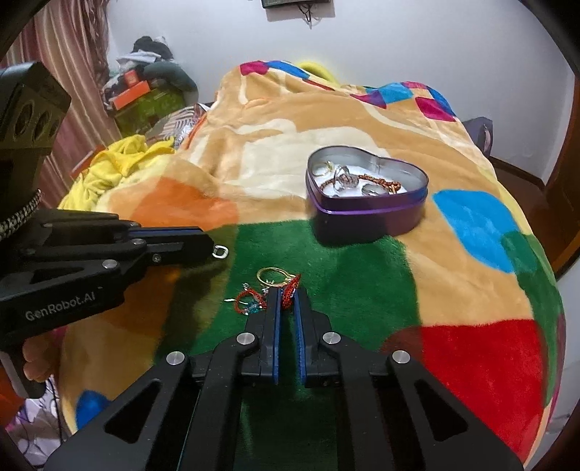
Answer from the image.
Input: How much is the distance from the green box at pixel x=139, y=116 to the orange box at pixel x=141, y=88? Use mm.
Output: About 222 millimeters.
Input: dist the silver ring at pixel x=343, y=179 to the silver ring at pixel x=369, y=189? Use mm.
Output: About 23 millimeters.
